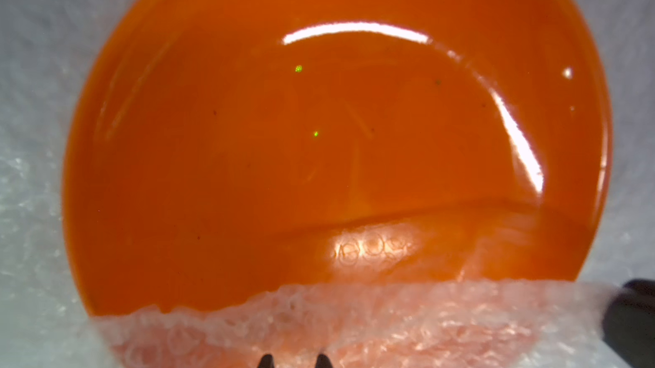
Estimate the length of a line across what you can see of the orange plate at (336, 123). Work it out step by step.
Actual span ≈ 17.8 cm
Opposite edges: (68, 143), (609, 120)
Span in pixels = √((609 - 68)² + (143 - 120)²) = 541 px
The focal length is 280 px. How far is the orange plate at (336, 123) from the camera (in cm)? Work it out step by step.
Distance = focal length · actual span / span in pixels = 280 · 17.8 / 541 = 9.2 cm
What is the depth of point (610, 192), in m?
0.108
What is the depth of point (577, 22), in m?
0.088
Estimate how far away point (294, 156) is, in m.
0.092
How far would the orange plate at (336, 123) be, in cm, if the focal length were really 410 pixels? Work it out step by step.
Distance = focal length · actual span / span in pixels = 410 · 17.8 / 541 = 13.5 cm
